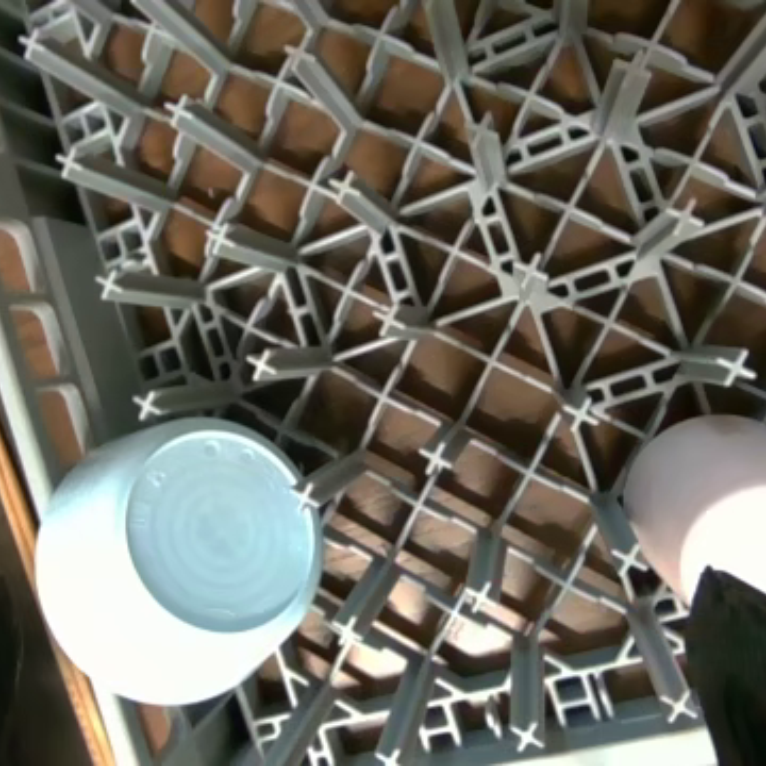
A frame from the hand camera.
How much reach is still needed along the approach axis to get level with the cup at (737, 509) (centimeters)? 10.7 centimeters
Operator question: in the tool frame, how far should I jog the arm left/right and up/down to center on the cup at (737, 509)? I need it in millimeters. 117 millimeters to the right, 54 millimeters down
